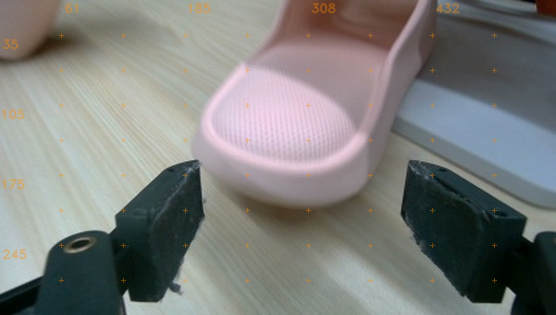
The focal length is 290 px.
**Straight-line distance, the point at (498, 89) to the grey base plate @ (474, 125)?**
5.4 cm

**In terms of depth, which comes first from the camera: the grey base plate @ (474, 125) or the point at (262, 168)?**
The point at (262, 168)

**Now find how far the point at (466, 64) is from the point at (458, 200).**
20.9 cm

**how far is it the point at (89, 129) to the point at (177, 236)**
16.4 cm

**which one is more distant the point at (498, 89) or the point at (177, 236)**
The point at (498, 89)

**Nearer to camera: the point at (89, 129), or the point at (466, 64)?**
The point at (89, 129)

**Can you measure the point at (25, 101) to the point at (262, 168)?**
21.6 cm

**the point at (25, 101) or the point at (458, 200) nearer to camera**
The point at (458, 200)

